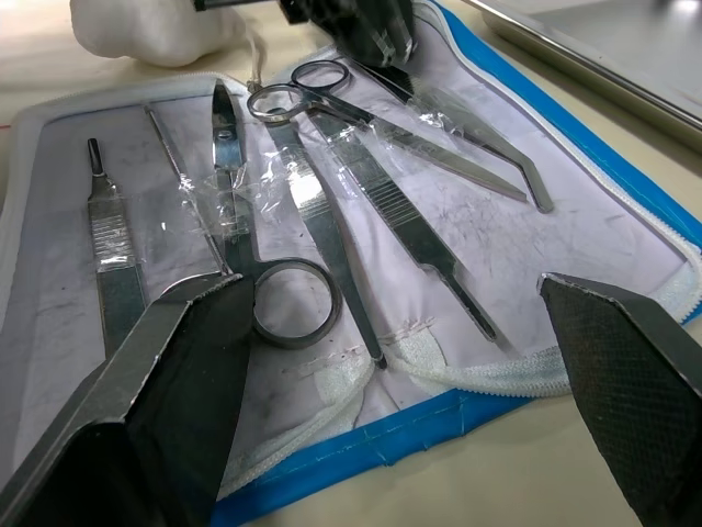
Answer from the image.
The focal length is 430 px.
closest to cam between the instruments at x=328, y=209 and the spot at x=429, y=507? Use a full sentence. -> Of the instruments at x=328, y=209 and the spot at x=429, y=507, the lower depth value goes to the spot at x=429, y=507.
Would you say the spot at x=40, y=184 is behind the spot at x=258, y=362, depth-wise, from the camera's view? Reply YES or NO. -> YES.
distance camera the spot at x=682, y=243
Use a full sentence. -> From the viewpoint of this photo, the spot at x=682, y=243 is 11.3 centimetres away.
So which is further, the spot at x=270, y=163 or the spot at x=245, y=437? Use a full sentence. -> Between the spot at x=270, y=163 and the spot at x=245, y=437, the one lying at greater depth is the spot at x=270, y=163.
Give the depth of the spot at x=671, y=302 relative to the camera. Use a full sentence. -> In camera coordinates, the spot at x=671, y=302 has a depth of 9.9 centimetres.
